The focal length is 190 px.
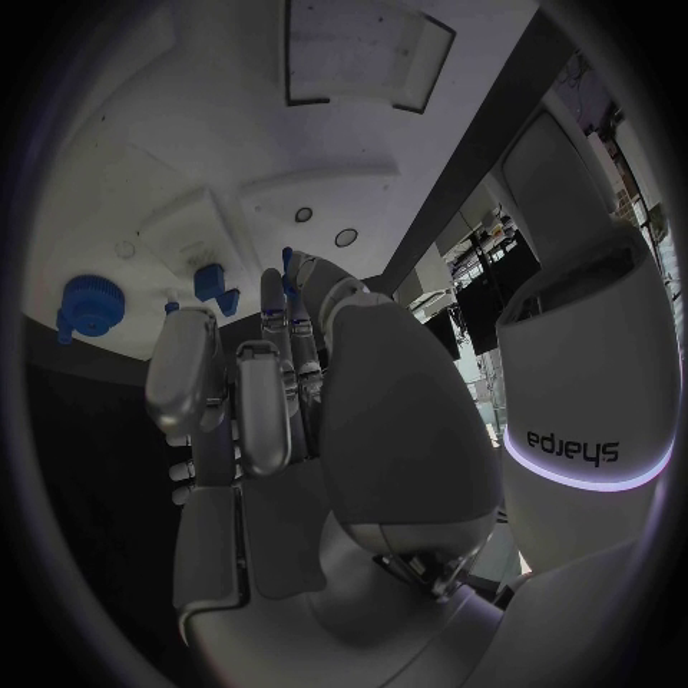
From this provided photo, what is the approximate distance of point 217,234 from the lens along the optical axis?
109 millimetres

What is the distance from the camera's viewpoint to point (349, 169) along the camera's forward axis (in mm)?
105

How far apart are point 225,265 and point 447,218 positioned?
25.2cm

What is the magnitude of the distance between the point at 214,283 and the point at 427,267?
152.7cm

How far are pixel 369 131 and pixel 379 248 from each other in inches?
5.14

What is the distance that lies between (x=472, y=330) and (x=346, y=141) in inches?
47.66

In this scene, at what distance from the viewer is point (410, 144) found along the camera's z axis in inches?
3.91

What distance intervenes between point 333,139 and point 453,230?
1.059 meters

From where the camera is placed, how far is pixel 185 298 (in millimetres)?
149

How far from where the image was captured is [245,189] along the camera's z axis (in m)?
0.093

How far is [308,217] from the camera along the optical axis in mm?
129

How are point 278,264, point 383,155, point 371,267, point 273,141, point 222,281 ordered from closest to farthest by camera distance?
point 273,141 → point 383,155 → point 222,281 → point 278,264 → point 371,267

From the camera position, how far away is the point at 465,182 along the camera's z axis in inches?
5.84

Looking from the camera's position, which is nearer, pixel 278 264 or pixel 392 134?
pixel 392 134

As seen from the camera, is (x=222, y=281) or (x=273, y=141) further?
(x=222, y=281)

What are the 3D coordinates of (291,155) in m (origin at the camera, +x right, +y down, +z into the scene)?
(-0.027, -0.084, 0.087)

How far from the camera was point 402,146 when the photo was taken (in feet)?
0.329

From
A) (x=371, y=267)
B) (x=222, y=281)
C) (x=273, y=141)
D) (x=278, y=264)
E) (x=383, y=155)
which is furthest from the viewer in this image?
(x=371, y=267)

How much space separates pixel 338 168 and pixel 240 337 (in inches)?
10.28

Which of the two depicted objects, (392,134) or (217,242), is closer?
(392,134)

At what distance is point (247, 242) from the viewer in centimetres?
12.9

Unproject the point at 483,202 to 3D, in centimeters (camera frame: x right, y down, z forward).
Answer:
(64.6, -50.2, 63.3)

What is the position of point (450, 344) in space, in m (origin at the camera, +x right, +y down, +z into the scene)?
(0.898, 0.011, 1.401)
